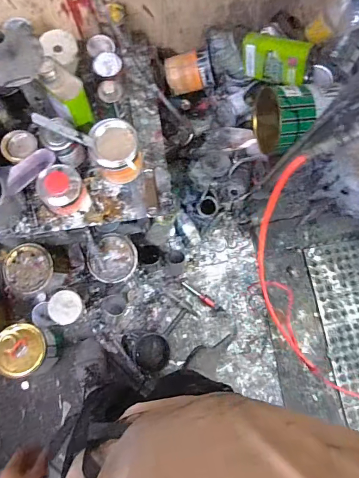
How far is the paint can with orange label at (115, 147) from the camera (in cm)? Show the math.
Edges: (115, 118), (115, 184)
Physical size ≈ 15.0 cm
Size in the image = 184 - 118 = 66 px
Focal length ≈ 360 px
Depth = focal length * physical size / size in the image = 360 * 15.0 / 66 = 81.8 cm
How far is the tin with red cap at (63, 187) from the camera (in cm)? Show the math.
Edges: (35, 190), (87, 190)
Physical size ≈ 11.9 cm
Size in the image = 87 - 35 = 52 px
Depth = focal length * physical size / size in the image = 360 * 11.9 / 52 = 82.4 cm
